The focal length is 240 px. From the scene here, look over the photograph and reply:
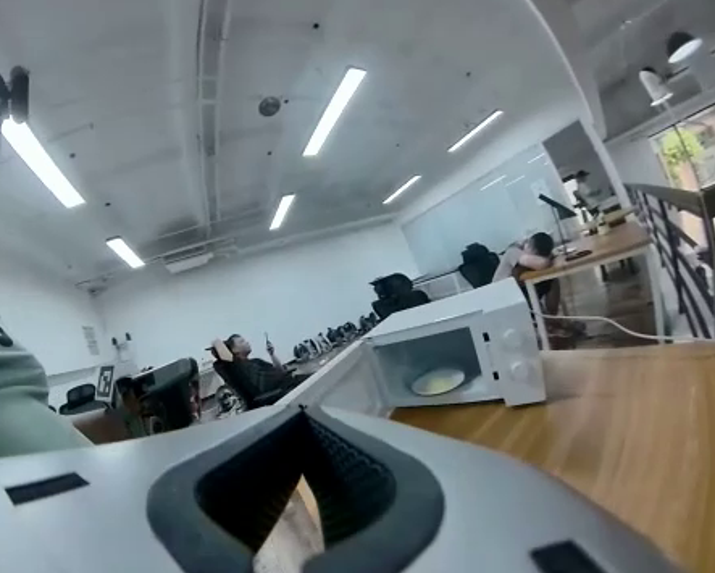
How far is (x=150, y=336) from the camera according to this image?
3.907 metres

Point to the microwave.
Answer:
(475,347)

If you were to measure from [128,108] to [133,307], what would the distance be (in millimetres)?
4178

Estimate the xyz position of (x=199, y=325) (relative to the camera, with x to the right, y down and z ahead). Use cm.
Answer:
(-332.8, 82.7, 446.4)

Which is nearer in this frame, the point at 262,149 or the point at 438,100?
the point at 262,149

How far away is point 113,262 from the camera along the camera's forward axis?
132.72 inches

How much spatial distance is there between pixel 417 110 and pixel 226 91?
3.461 meters

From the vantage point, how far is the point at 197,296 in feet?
15.011

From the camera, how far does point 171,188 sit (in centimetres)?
280.4

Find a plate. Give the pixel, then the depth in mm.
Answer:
(438,383), 681 mm

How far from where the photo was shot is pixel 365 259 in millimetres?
6561

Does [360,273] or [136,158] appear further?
[360,273]

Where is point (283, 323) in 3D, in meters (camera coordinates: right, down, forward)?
(-1.664, 0.847, 5.314)

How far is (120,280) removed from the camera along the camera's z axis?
12.392ft

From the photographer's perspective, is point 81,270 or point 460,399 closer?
point 460,399

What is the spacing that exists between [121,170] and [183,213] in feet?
5.221

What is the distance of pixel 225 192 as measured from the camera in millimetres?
3932

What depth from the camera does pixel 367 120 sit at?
3841mm

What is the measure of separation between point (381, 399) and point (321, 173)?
513.8 cm
